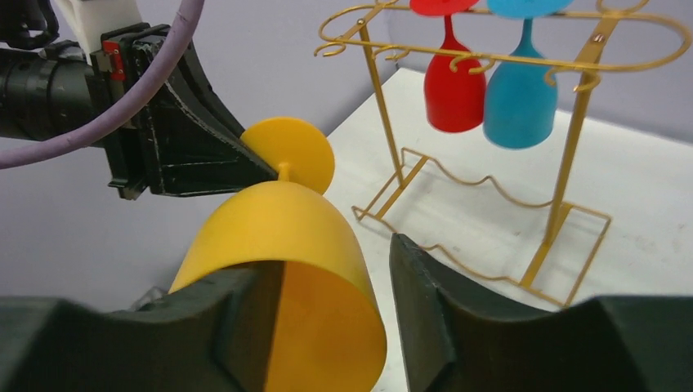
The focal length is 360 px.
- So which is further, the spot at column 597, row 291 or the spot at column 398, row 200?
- the spot at column 398, row 200
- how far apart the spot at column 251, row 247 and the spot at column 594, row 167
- 63.1 centimetres
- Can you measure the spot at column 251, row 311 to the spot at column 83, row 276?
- 64.3 centimetres
